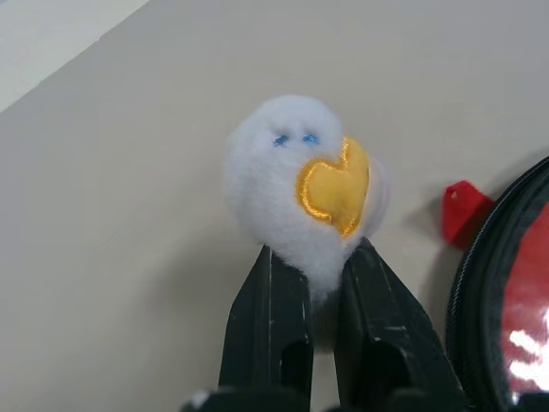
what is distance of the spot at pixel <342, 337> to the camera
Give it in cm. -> Looks like 7.1 centimeters.
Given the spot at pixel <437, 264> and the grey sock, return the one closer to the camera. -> I can't answer that: there isn't a grey sock in the photo.
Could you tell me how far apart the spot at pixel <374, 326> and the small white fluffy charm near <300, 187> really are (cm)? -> Just about 3.0 centimeters.
